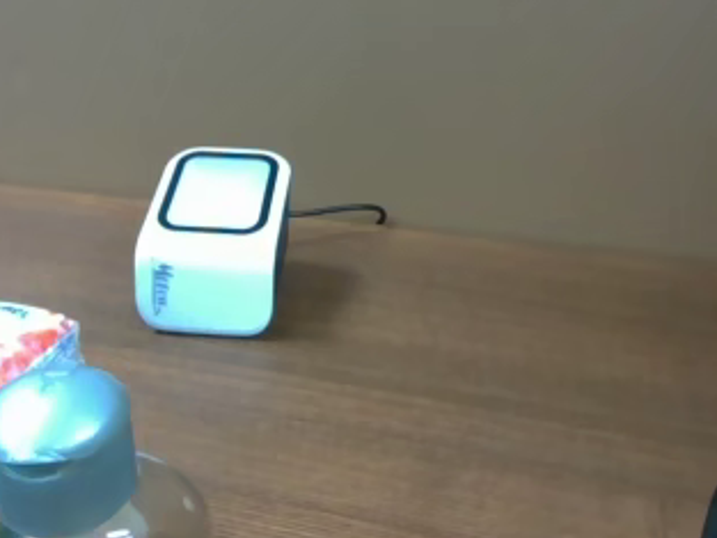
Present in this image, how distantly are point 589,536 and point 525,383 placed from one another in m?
0.119

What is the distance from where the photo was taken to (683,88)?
55.0 centimetres

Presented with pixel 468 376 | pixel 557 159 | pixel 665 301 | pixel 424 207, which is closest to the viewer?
pixel 468 376

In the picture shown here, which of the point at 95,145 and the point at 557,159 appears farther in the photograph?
the point at 95,145

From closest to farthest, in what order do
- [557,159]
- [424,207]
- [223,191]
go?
1. [223,191]
2. [557,159]
3. [424,207]

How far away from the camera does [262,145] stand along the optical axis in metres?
0.641

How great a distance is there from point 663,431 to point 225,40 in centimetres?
43.7

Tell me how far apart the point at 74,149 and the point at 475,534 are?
520 mm

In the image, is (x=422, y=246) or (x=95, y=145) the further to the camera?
(x=95, y=145)

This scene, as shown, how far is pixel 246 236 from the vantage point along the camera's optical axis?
47.0cm

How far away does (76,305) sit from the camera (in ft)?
1.672

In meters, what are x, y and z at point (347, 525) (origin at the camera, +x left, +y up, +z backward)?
(0.005, -0.117, -0.344)

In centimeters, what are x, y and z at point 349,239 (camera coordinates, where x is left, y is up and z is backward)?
(0.8, 2.5, -62.0)

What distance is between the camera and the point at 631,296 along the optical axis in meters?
0.547

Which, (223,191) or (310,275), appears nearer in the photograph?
(223,191)

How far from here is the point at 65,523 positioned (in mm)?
157

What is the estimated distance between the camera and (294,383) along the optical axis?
44.0cm

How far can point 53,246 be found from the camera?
23.19 inches

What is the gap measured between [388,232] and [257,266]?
0.194m

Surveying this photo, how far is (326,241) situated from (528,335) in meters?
0.193

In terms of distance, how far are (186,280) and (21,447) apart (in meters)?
0.317

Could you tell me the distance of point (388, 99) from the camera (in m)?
0.600

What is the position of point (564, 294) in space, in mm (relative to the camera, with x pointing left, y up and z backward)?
(-150, -18, -547)
